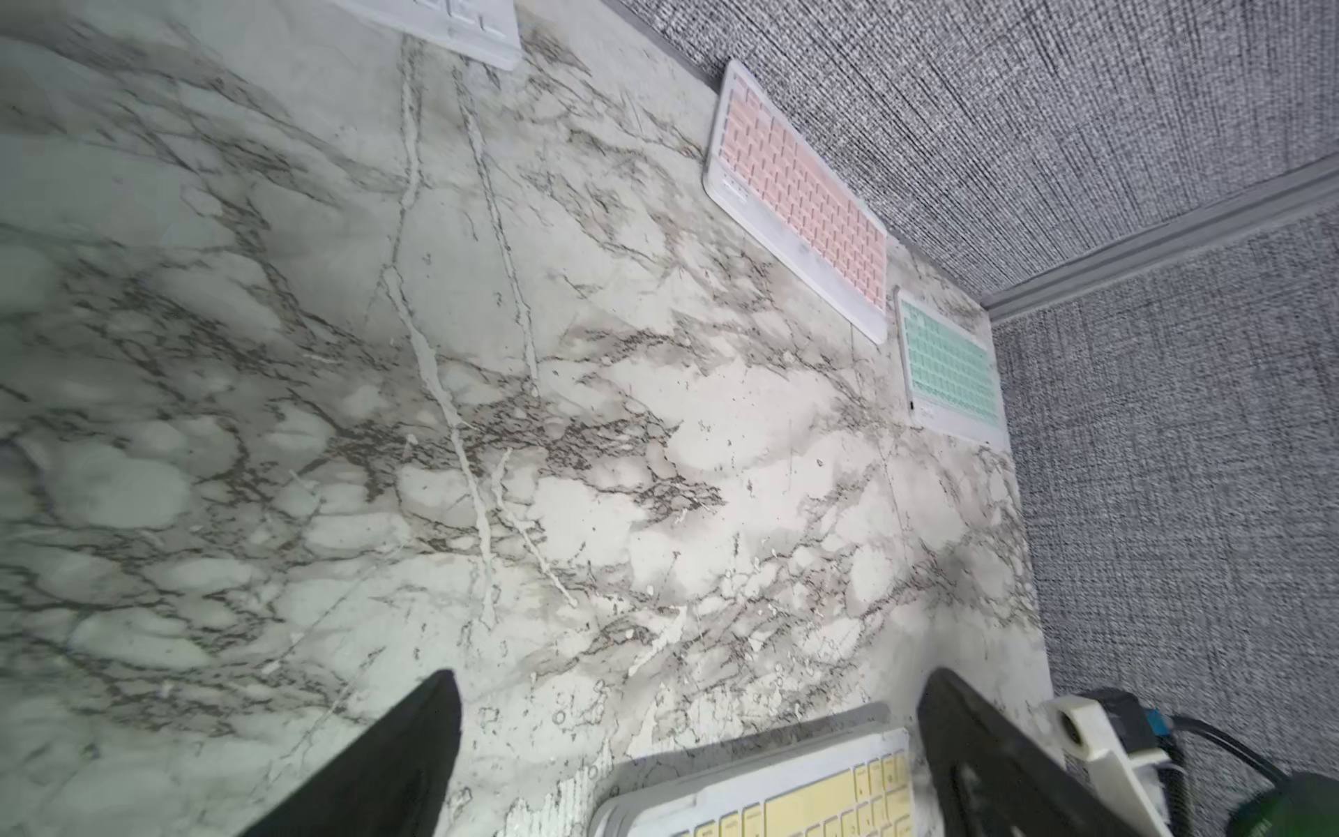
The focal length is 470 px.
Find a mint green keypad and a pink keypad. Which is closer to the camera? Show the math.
Mint green keypad: at (950, 364), depth ≈ 57.2 cm
Pink keypad: at (764, 152), depth ≈ 41.1 cm
Comparison: 41.1 < 57.2
Closer: pink keypad
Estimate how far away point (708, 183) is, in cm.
35.4
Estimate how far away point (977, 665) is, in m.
0.47
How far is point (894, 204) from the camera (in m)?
0.57
